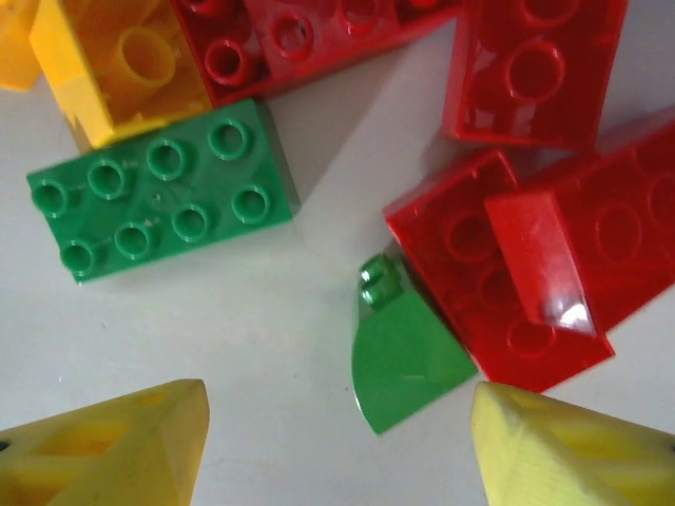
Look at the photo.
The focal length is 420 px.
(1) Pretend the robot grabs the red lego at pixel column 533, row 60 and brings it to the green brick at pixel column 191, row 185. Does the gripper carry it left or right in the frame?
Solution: left
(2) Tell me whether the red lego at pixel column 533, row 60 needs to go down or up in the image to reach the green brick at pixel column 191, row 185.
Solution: down
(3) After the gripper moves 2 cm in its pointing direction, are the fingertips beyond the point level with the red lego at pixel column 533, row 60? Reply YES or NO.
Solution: NO
